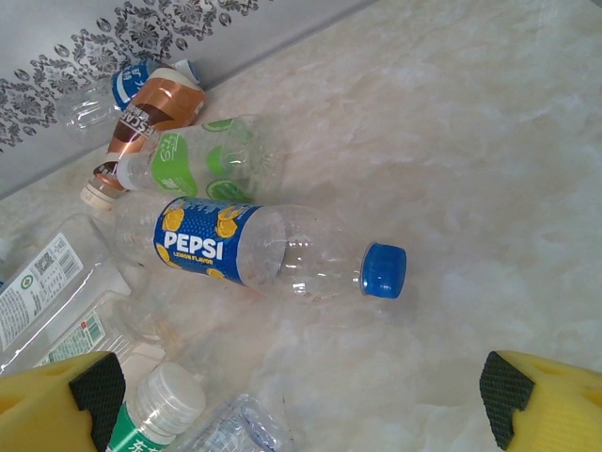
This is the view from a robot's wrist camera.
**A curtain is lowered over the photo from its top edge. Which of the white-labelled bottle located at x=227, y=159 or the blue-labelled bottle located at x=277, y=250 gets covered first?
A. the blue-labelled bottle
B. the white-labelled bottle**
B

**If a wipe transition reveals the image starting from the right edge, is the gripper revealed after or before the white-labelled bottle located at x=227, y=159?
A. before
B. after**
A

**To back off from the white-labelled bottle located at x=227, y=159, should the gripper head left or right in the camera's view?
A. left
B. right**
B

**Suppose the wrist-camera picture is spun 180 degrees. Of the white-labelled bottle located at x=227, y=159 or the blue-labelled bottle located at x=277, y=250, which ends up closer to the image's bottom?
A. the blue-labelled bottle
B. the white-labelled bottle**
B

